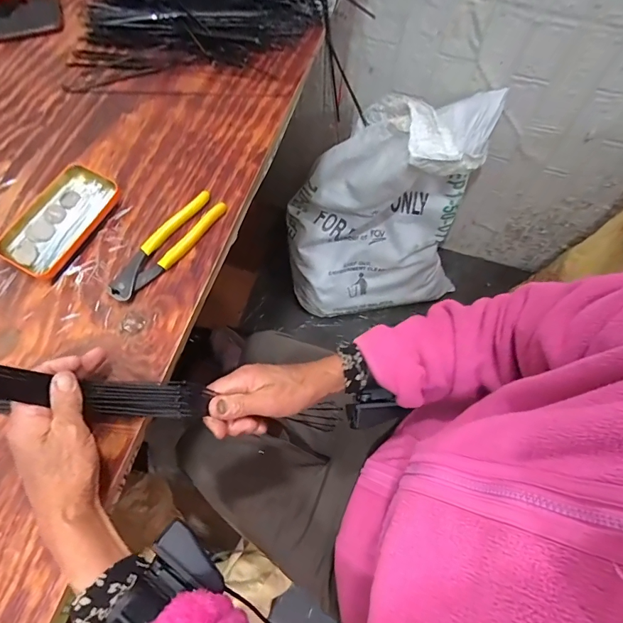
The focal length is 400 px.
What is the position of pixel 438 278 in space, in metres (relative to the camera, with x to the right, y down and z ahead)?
(0.409, -0.102, 1.293)

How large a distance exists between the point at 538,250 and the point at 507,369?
3.692 ft

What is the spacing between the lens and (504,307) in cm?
38.1

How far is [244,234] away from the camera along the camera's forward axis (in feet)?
4.05

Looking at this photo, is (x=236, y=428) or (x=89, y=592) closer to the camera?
(x=89, y=592)

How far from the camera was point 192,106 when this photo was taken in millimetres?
575

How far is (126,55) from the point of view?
62.1cm

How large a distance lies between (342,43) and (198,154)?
61.8 centimetres

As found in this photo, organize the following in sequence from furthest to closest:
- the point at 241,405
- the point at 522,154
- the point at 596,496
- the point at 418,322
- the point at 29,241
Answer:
1. the point at 522,154
2. the point at 29,241
3. the point at 418,322
4. the point at 241,405
5. the point at 596,496

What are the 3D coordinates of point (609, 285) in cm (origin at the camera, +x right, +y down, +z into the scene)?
(23.4, -1.9, 31.6)

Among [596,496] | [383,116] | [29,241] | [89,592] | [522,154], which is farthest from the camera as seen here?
[522,154]

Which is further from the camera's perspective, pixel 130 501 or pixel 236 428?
pixel 130 501

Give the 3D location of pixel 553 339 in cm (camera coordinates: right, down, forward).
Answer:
(19.0, 2.3, 31.2)

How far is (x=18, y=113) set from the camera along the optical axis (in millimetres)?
578

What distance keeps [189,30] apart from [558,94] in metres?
0.76

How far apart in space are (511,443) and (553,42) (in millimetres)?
880

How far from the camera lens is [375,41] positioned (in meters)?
0.88

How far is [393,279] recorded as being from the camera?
3.818 ft

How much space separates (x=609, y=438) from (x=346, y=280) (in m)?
0.97

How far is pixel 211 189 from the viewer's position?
51.6cm

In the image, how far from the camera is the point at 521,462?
0.23m

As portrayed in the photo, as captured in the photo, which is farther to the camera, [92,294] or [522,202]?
[522,202]

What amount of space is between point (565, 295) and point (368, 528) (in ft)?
0.98
